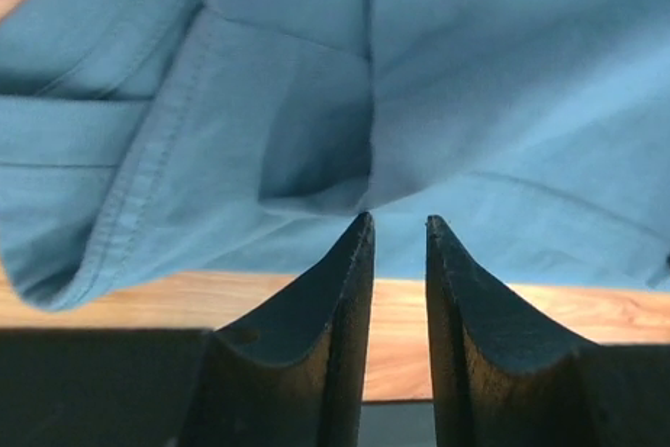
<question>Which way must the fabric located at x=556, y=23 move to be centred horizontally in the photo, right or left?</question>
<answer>Left</answer>
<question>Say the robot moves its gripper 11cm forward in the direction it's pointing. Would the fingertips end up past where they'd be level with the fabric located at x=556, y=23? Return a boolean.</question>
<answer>True</answer>
